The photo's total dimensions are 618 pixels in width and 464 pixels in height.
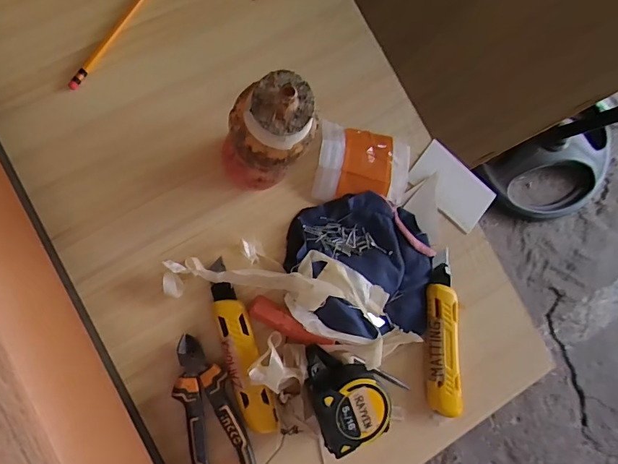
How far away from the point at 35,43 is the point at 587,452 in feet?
5.75

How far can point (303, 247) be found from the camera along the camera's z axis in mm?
407

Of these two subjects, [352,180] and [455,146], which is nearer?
[352,180]

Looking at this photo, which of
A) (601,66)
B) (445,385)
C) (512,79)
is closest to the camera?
(445,385)

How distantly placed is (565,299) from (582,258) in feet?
0.45

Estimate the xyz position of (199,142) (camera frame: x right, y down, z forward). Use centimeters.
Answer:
(-10.6, -8.7, 40.6)

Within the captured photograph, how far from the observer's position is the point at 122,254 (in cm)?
38.0

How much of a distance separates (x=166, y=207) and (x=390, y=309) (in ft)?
0.78

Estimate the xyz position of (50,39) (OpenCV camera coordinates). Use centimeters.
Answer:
(-23.8, -17.8, 37.4)

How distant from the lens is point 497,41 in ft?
3.01

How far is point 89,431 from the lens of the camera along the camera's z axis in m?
0.27

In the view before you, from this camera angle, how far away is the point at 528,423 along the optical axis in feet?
4.45

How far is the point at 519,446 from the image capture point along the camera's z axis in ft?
4.41

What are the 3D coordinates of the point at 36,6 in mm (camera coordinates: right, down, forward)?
(-253, -209, 374)

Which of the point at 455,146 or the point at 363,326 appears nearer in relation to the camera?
the point at 363,326

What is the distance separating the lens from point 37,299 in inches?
11.01

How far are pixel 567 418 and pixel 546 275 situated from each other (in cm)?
43.8

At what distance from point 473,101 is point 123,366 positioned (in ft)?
2.93

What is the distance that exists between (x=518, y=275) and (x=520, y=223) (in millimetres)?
157

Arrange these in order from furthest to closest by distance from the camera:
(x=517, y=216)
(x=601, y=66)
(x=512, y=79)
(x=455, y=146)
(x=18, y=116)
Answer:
(x=517, y=216), (x=455, y=146), (x=512, y=79), (x=601, y=66), (x=18, y=116)

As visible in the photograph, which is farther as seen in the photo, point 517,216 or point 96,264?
point 517,216

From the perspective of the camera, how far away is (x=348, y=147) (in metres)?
0.42

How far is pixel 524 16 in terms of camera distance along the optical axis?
876mm
